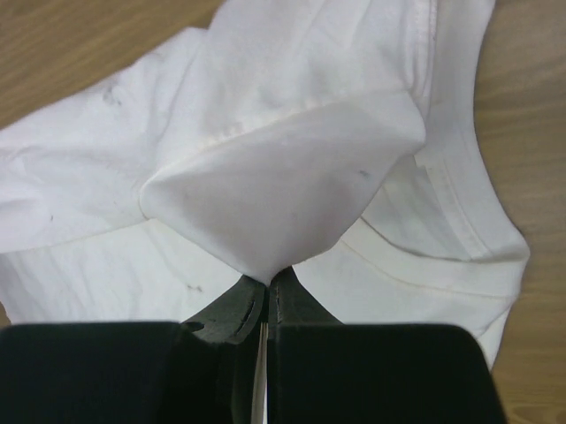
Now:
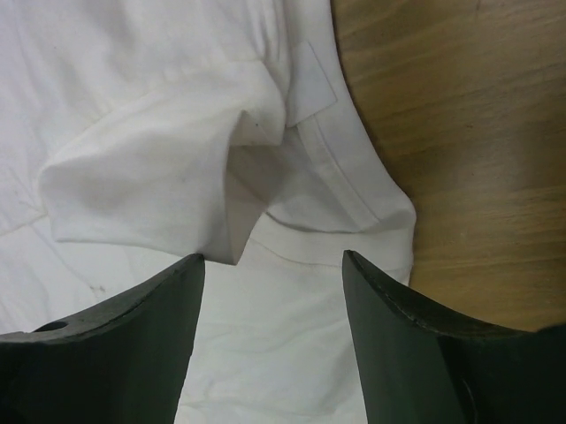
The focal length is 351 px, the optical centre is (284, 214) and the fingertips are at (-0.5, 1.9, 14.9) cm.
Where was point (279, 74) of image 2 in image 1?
[420, 107]
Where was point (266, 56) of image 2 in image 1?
[413, 89]
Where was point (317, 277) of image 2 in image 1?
[419, 297]
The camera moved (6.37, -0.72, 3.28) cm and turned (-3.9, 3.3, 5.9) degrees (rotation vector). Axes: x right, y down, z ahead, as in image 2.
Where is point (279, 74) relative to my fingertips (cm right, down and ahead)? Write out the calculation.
Same point in image 1: (420, 107)
Lens distortion: small
With the camera's turn undone = (420, 107) rotated by (3.9, -3.3, -5.9) degrees = (387, 70)
Disparity in x = 387 - 279 = 108 px
Pixels from centre = 387 - 284 = 103 px
Depth = (focal length * move right - pixels from centre * move ahead) / disparity = (351 * 6.37 - 103 * 3.28) / 108 = (2235.87 - 337.84) / 108 = 1898.03 / 108 = 17.6 cm
Right of the camera = (x - centre x) * depth / focal length = (279 - 284) * 17.6 / 351 = -0.3 cm
Down from the camera = (y - centre y) * depth / focal length = (74 - 214) * 17.6 / 351 = -7.0 cm
From the fingertips = (right, down, depth) - fingertips = (-0.3, -7.0, 17.6) - (-0.5, 1.9, 14.9) = (0.2, -8.9, 2.7) cm
Between the fingers? no
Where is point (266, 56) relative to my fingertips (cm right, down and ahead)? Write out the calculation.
Same point in image 1: (413, 89)
Lens distortion: small
With the camera's turn undone = (413, 89) rotated by (3.9, -3.3, -5.9) degrees = (379, 52)
Disparity in x = 379 - 266 = 113 px
Pixels from centre = 379 - 284 = 95 px
Depth = (focal length * move right - pixels from centre * move ahead) / disparity = (351 * 6.37 - 95 * 3.28) / 113 = (2235.87 - 311.6) / 113 = 1924.27 / 113 = 17.0 cm
Right of the camera = (x - centre x) * depth / focal length = (266 - 284) * 17.0 / 351 = -0.9 cm
Down from the camera = (y - centre y) * depth / focal length = (56 - 214) * 17.0 / 351 = -7.7 cm
From the fingertips = (right, down, depth) - fingertips = (-0.9, -7.7, 17.0) - (-0.5, 1.9, 14.9) = (-0.4, -9.6, 2.1) cm
Between the fingers? no
